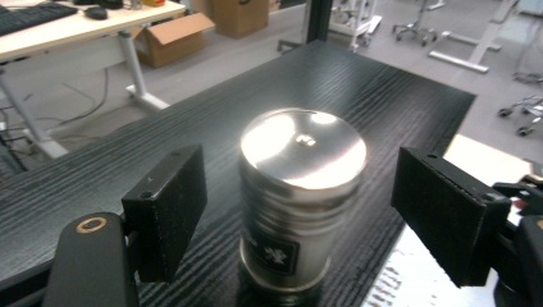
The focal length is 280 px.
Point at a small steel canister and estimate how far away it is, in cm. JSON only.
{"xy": [302, 163], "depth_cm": 8.0}
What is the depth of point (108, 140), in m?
0.197
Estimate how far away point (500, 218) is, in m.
0.067
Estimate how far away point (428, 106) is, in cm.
26.2
